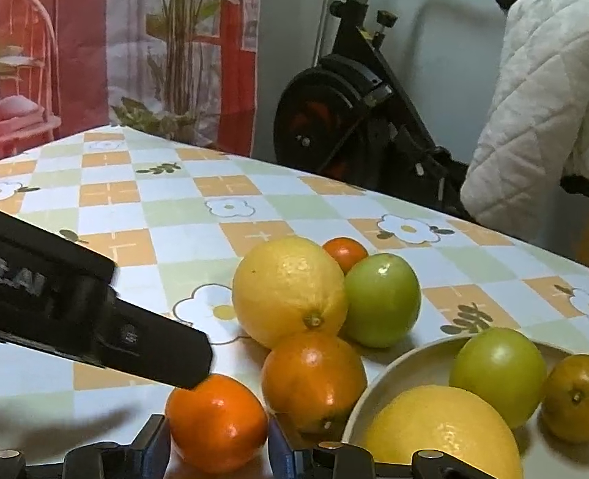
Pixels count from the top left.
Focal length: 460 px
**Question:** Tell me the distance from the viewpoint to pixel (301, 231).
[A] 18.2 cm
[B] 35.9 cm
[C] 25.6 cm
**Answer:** [B] 35.9 cm

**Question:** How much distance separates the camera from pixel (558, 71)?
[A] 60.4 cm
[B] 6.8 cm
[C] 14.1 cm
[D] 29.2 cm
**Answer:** [A] 60.4 cm

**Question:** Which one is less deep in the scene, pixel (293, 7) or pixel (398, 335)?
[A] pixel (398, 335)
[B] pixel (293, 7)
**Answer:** [A] pixel (398, 335)

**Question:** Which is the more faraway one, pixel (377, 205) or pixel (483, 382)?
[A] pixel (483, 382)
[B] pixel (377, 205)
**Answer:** [B] pixel (377, 205)

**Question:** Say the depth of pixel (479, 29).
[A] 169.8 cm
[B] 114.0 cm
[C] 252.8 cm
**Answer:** [B] 114.0 cm

